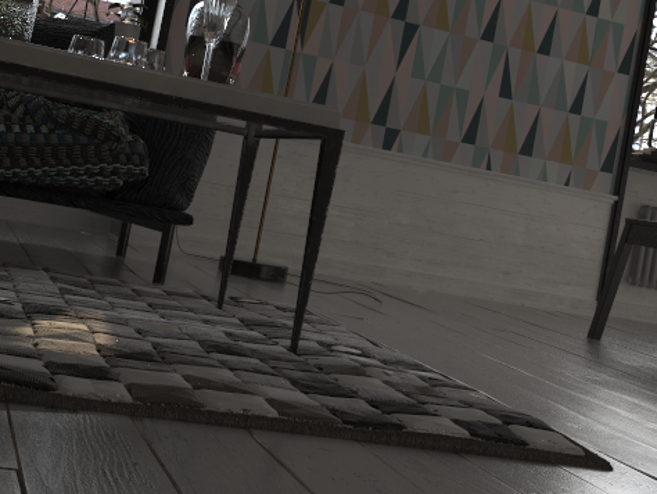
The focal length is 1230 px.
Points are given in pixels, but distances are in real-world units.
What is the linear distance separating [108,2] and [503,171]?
31.2 meters

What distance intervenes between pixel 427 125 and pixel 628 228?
145cm

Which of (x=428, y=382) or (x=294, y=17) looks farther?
(x=294, y=17)

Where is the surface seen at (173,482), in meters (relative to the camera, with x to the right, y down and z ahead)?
(-0.16, 0.25, 1.36)

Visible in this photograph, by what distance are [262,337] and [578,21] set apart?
3.69 metres

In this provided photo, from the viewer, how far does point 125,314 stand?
262 centimetres

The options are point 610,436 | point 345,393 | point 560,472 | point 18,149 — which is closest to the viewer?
point 560,472

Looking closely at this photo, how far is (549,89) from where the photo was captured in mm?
5782

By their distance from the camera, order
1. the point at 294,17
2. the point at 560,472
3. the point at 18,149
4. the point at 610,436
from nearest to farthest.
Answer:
the point at 560,472
the point at 610,436
the point at 18,149
the point at 294,17

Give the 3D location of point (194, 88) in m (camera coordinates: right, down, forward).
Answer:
(-0.25, -0.30, 2.33)

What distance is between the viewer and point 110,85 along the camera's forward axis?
2278 millimetres

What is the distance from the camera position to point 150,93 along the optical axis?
7.55 feet

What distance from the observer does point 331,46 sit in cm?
545

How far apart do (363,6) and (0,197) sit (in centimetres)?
178

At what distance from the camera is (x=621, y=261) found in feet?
14.5

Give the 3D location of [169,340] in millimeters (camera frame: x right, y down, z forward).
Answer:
(-288, 168, 2304)

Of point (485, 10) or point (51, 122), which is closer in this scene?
point (51, 122)

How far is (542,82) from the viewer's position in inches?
227

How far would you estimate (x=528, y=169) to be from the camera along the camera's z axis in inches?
228

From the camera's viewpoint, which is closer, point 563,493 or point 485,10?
point 563,493

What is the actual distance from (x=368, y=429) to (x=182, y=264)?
2.86 meters

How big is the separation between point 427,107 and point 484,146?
13.3 inches

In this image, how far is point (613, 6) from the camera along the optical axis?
19.2 feet
